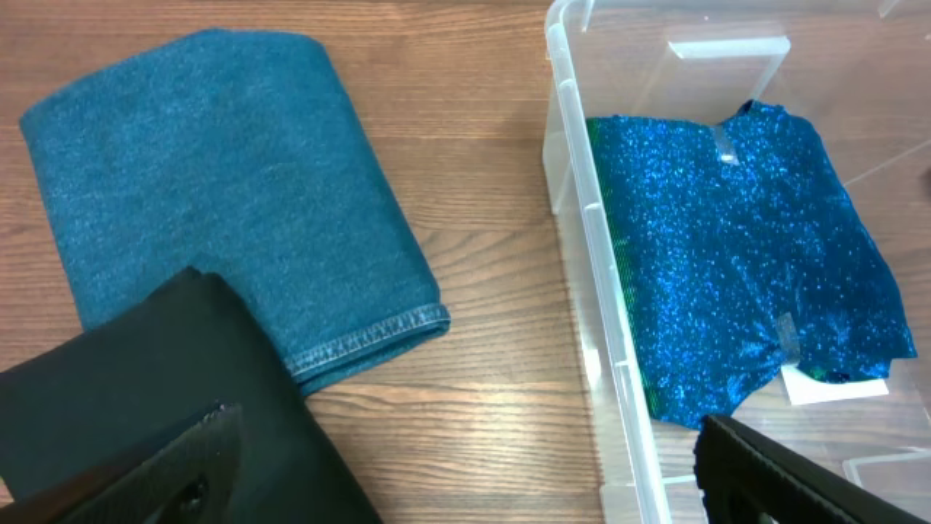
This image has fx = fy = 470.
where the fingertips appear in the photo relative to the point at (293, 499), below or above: above
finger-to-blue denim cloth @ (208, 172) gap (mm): 320
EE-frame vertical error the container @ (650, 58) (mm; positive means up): 55
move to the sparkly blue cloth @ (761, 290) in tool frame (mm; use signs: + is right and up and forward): (206, -89, 217)
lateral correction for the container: right
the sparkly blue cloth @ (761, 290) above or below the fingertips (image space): above
